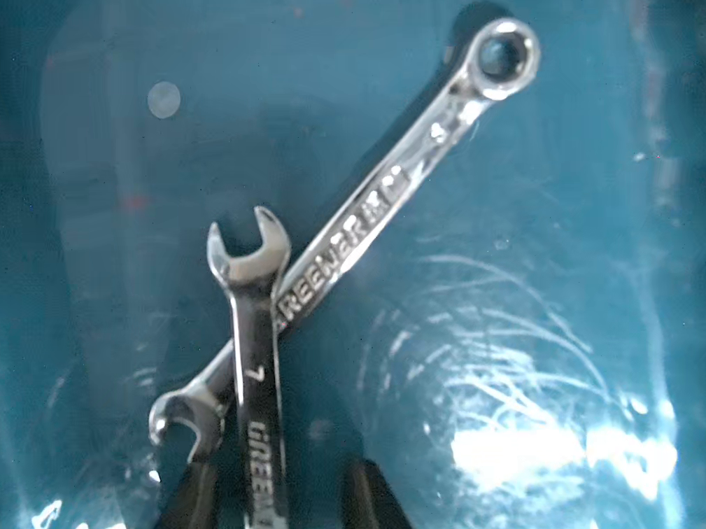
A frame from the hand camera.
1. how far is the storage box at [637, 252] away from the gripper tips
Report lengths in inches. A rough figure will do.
3 inches
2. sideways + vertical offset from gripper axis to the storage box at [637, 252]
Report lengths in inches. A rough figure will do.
right by 2 inches, then up by 2 inches
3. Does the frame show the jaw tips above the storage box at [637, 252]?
no
